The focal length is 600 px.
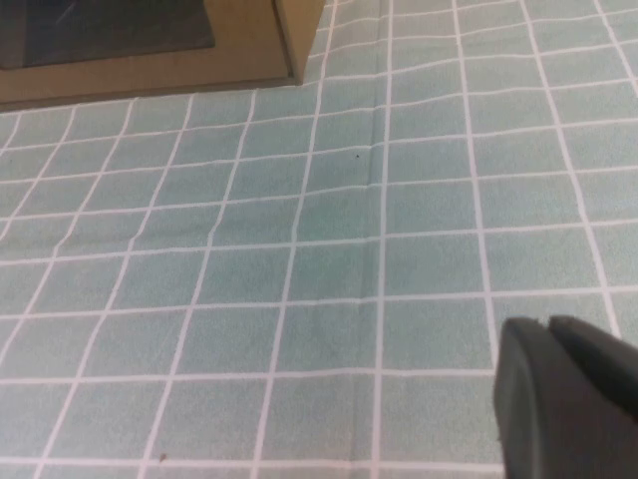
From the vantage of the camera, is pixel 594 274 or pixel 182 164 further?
pixel 182 164

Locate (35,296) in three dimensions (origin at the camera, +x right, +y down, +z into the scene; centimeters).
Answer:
(-15.1, 2.8, 33.2)

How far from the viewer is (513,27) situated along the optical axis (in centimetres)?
41.8

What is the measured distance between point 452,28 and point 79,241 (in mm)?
293

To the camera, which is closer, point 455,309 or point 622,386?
point 622,386

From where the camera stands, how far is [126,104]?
463 mm

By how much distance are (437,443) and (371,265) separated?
95 millimetres

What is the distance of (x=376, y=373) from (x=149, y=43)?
0.30 meters

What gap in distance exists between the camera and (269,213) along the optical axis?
339 mm

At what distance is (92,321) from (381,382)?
0.506ft

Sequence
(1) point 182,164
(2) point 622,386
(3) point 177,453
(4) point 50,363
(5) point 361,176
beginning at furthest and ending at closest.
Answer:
1. (1) point 182,164
2. (5) point 361,176
3. (4) point 50,363
4. (3) point 177,453
5. (2) point 622,386

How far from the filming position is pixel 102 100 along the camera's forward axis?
1.555 ft

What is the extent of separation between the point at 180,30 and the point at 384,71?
14.2 cm

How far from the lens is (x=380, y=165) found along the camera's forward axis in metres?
0.35

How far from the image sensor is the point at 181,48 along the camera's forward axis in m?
0.43

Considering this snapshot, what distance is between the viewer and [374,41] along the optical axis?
446 mm

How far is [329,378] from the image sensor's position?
0.838ft

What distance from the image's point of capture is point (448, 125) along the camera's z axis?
14.10 inches

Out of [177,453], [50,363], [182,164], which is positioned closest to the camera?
[177,453]

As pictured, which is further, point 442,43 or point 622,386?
point 442,43

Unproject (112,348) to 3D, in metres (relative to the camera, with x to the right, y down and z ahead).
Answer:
(-0.096, 0.050, 0.294)

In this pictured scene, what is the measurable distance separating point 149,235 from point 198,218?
0.03m

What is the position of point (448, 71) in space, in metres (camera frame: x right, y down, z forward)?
(0.090, -0.115, 0.398)
